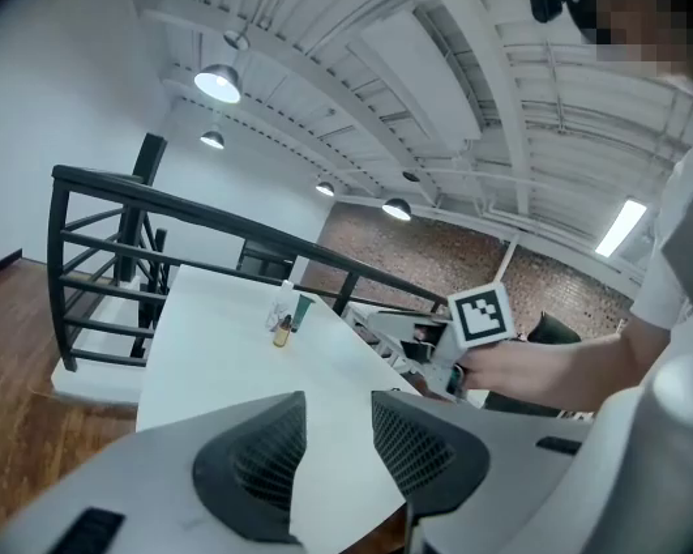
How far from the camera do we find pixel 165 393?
18.4cm

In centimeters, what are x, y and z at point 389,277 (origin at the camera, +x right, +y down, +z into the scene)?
(30.1, 0.3, 136.5)

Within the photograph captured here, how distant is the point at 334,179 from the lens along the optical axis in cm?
622.9

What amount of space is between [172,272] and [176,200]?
4.97 m

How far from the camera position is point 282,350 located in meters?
0.43

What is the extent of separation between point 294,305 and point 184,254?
5.60 metres

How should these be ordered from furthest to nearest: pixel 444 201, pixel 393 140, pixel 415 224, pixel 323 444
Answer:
pixel 415 224, pixel 444 201, pixel 393 140, pixel 323 444

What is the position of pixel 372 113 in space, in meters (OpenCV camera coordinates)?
(0.398, -2.373, 2.418)

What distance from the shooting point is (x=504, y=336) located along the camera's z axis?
0.606ft

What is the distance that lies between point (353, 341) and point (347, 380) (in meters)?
0.23

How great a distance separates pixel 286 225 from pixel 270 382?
20.556ft

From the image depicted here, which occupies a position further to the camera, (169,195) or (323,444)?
(169,195)

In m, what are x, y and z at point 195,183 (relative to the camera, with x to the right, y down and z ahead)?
(-3.817, -2.466, 4.033)

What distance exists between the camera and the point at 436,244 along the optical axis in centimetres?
408.4

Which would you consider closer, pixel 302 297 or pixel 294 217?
pixel 302 297

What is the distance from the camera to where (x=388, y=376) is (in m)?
0.52

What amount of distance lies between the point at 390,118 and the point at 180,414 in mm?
3496

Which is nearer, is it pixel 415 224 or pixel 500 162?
pixel 500 162

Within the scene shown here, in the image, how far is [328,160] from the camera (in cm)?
428.5

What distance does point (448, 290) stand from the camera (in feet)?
12.03

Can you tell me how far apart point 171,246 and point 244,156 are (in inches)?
122.21

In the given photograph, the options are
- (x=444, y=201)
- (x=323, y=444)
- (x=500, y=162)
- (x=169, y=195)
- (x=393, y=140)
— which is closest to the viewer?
(x=323, y=444)

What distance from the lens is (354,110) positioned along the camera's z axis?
7.427ft
